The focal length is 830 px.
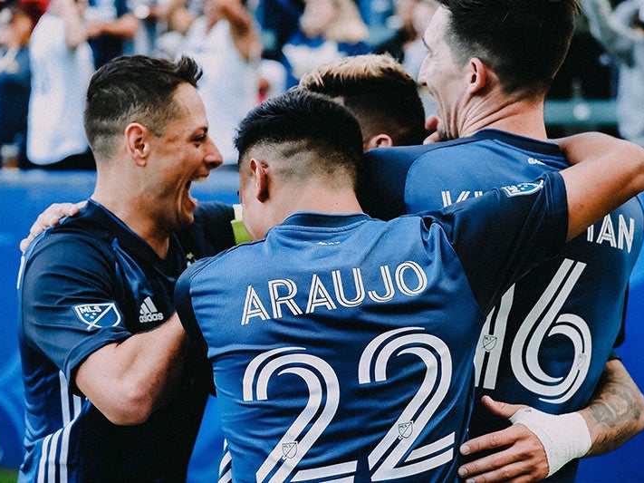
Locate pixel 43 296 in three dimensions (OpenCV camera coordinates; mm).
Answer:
(-762, 151, 2277)

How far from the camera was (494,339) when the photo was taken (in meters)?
2.02

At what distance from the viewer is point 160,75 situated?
2.75 metres

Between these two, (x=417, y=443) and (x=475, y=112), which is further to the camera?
(x=475, y=112)

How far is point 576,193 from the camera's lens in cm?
188

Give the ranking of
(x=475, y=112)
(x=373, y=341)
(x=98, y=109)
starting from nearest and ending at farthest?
(x=373, y=341), (x=475, y=112), (x=98, y=109)

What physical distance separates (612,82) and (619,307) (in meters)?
3.53

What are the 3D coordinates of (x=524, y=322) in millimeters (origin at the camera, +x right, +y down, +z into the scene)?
(493, 196, 2019)

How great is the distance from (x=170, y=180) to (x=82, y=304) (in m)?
0.64

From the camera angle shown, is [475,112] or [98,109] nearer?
[475,112]

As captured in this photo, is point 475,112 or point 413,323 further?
point 475,112

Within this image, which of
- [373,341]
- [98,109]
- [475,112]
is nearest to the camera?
[373,341]

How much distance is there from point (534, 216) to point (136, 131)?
140 cm

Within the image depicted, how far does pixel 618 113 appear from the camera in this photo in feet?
16.3

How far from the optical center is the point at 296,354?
1788 mm

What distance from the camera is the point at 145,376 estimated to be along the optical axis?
79.3 inches

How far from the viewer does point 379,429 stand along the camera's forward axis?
1796 millimetres

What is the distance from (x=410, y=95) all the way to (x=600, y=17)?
259 cm

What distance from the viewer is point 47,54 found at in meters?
5.99

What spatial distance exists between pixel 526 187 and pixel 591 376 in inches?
23.7

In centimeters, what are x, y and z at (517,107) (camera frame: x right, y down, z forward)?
(50, -34, 213)

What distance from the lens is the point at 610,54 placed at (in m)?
4.95

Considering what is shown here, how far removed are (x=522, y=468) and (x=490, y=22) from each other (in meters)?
1.09
